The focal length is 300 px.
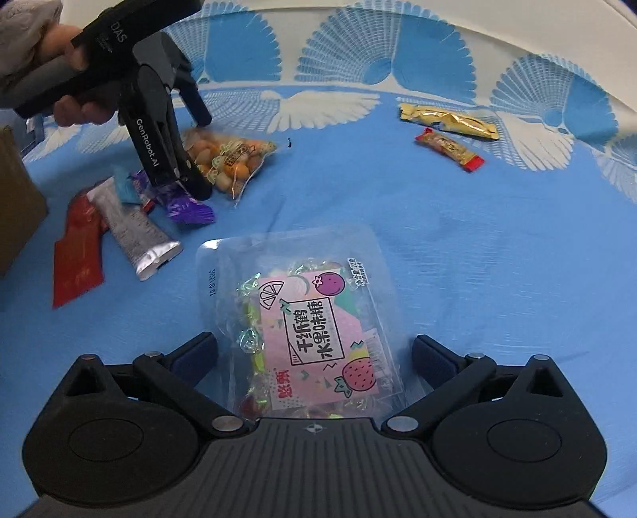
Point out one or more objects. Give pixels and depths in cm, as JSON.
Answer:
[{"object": "blue cloth", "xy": [478, 247], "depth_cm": 18.7}, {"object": "candy bag", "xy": [303, 319], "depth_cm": 15.8}, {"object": "red bar", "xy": [450, 150], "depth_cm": 26.0}, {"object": "purple wrapper", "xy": [187, 209], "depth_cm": 20.4}, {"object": "silver tube", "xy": [135, 231], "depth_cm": 20.4}, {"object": "red packet", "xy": [78, 255], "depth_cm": 19.3}]

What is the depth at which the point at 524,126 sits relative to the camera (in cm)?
30.6

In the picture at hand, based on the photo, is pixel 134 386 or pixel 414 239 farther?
pixel 414 239

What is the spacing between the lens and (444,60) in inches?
12.79

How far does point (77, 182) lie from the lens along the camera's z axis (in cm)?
28.7

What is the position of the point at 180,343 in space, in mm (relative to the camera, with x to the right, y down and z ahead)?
(-76, 43, 151)

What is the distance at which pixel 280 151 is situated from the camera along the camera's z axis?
0.897ft

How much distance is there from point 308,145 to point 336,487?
0.932 feet

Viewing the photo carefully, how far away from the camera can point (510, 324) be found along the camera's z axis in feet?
0.487

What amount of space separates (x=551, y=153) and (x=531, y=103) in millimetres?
121

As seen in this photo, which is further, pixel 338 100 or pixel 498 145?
pixel 338 100

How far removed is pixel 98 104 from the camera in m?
0.158

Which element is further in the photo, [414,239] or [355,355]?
[414,239]

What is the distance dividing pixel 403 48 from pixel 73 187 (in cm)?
48.7

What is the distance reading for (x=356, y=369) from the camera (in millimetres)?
140

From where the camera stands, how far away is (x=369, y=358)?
0.471 feet

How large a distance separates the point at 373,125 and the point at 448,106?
0.148 meters

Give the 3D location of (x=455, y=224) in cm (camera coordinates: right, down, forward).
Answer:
(10.2, -3.1, 20.2)
